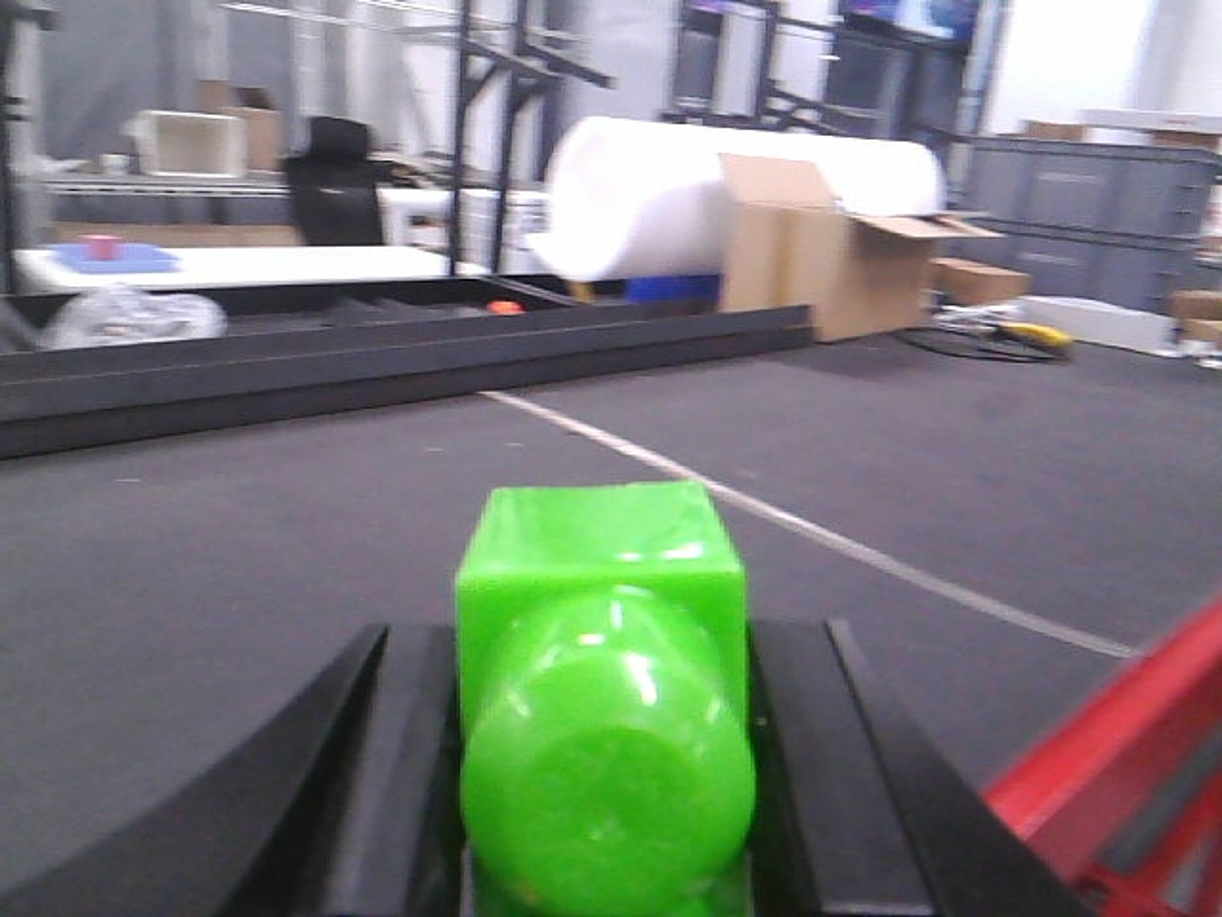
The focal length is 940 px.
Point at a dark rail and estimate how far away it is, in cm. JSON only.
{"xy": [380, 362], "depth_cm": 122.1}
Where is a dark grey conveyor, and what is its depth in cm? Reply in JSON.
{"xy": [231, 554], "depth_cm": 80.2}
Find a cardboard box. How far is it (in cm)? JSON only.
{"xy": [841, 258], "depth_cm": 176.7}
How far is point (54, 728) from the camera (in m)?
0.57
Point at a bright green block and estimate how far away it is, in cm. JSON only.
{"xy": [602, 631], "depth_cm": 9.8}
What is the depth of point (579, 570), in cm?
10.4
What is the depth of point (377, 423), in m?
1.18
